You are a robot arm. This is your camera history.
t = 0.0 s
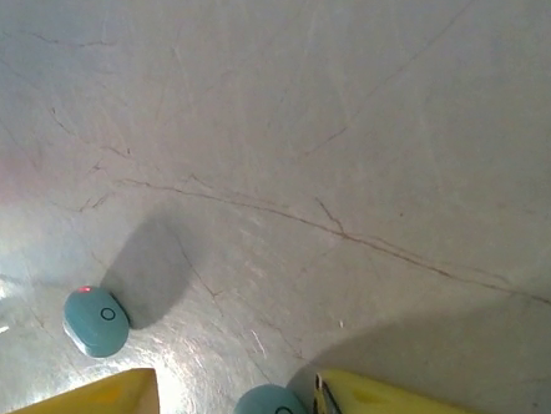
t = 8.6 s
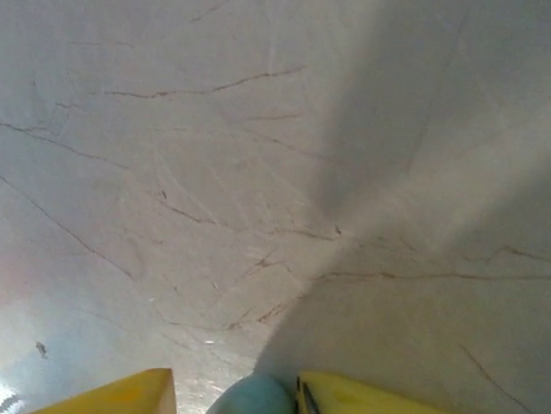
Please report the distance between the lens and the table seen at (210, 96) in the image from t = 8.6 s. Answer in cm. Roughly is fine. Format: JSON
{"result_cm": 8}
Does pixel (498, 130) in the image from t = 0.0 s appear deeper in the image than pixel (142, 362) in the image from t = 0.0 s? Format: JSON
{"result": false}
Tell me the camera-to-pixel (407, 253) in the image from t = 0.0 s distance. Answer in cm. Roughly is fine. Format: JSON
{"result_cm": 8}
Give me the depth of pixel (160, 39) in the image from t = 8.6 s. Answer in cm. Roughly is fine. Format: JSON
{"result_cm": 8}
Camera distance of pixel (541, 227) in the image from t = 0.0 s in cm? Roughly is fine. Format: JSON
{"result_cm": 6}
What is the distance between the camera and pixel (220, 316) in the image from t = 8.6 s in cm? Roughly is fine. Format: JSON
{"result_cm": 10}
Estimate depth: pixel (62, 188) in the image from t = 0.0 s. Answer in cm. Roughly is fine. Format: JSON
{"result_cm": 14}
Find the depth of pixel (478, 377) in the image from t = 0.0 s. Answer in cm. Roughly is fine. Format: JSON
{"result_cm": 8}
